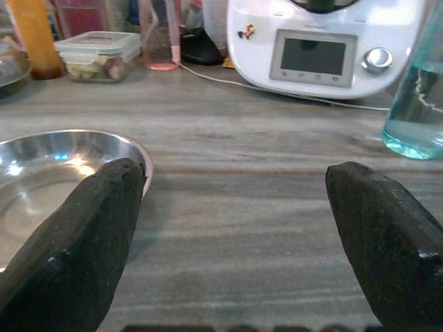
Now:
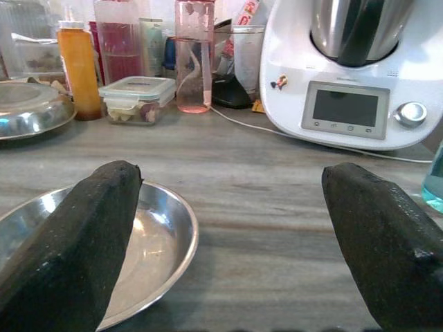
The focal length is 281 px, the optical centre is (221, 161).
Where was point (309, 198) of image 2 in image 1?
[273, 144]
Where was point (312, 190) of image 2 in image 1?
[276, 137]
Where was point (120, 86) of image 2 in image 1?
[79, 40]
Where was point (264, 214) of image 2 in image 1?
[226, 160]
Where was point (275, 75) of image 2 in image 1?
[242, 24]
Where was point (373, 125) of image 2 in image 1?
[340, 73]
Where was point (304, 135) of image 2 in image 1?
[271, 86]
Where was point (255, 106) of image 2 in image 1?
[226, 62]
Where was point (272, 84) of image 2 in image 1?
[239, 33]
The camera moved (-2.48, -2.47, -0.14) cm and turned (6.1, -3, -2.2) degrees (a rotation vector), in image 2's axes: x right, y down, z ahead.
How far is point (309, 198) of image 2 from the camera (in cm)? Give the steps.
Same point in image 1: (273, 144)
Lens distortion: small
Corrected for the turn = (273, 144) rotated by (-6.1, 3, 2.2) degrees = (288, 176)
Parallax in y = 176 - 198 = -22 px
Pixels from centre = 176 - 161 = 15 px
Depth = (focal length · move down - pixels from centre · move ahead) / parallax = (281 · (-2.47) - 15 · (-0.14)) / (-22) = (-694.07 - (-2.1)) / (-22) = -691.97 / (-22) = 31.5 cm
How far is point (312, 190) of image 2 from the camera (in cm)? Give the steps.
Same point in image 1: (276, 137)
Lens distortion: small
Corrected for the turn = (276, 137) rotated by (-6.1, 3, 2.2) degrees = (292, 169)
Parallax in y = 169 - 190 = -21 px
Pixels from centre = 169 - 161 = 8 px
Depth = (focal length · move down - pixels from centre · move ahead) / parallax = (281 · (-2.47) - 8 · (-0.14)) / (-21) = (-694.07 - (-1.12)) / (-21) = -692.95 / (-21) = 33.0 cm
